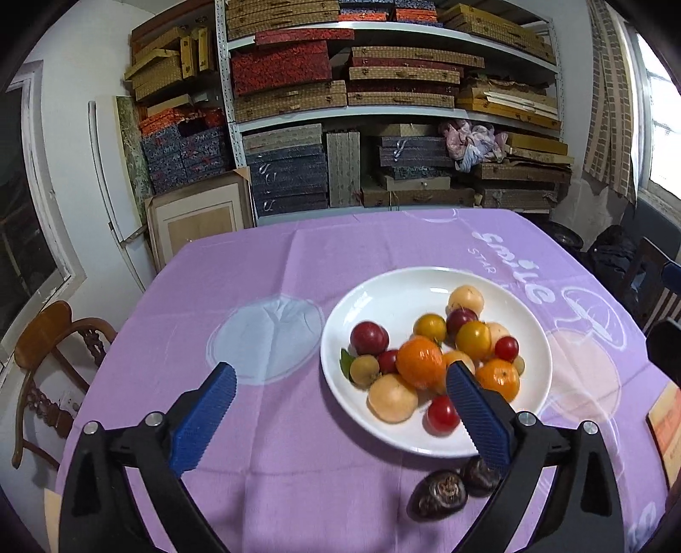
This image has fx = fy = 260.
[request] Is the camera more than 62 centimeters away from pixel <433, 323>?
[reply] no
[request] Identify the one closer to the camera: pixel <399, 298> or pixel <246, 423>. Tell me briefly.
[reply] Going with pixel <246, 423>.
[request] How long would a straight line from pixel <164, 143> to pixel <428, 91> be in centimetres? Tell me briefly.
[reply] 141.5 centimeters or so.
